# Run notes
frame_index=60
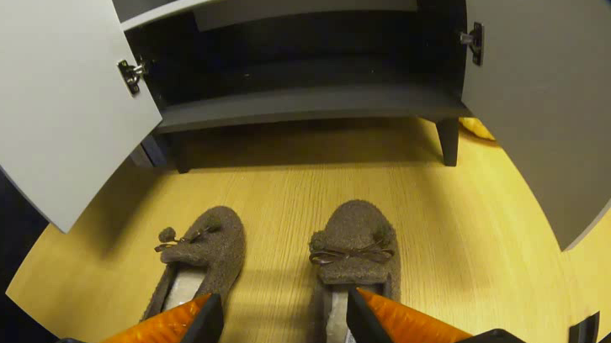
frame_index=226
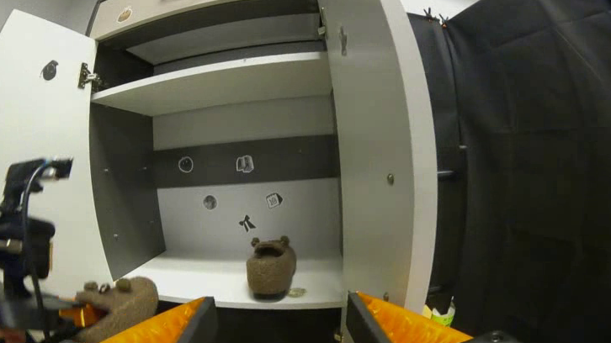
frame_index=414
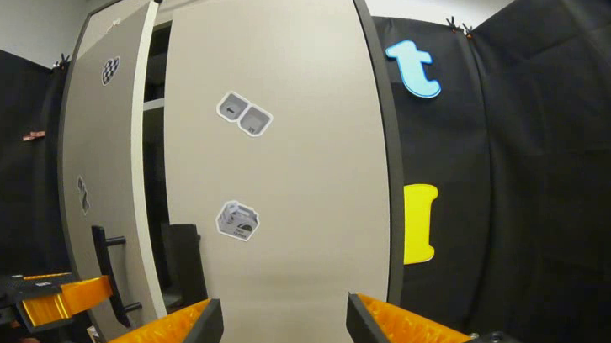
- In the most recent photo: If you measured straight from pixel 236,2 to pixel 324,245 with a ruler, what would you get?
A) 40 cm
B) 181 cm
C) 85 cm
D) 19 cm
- A) 40 cm
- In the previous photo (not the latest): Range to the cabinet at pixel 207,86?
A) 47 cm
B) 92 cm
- A) 47 cm
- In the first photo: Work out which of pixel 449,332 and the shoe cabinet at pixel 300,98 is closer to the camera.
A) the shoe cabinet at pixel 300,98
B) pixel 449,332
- B) pixel 449,332
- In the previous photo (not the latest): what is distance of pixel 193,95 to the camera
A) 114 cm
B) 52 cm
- B) 52 cm
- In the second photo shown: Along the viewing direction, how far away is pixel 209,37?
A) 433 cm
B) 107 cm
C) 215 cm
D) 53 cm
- D) 53 cm
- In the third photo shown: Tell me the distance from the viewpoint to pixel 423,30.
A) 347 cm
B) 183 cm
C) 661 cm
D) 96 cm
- D) 96 cm
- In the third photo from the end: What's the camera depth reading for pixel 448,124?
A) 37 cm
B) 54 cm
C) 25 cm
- A) 37 cm
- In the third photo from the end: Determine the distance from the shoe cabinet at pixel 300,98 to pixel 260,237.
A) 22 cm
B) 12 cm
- A) 22 cm
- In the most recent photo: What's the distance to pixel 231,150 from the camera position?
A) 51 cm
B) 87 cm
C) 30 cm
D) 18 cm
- C) 30 cm
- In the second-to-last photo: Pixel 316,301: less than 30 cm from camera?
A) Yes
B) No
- B) No
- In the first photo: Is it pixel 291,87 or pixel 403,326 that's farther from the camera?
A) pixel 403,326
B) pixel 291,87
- B) pixel 291,87
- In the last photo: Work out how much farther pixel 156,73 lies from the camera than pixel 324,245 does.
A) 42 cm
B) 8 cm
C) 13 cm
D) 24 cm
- D) 24 cm
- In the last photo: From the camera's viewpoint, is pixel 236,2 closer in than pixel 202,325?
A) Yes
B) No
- B) No
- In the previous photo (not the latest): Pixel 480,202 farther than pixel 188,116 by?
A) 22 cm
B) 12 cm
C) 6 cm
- A) 22 cm
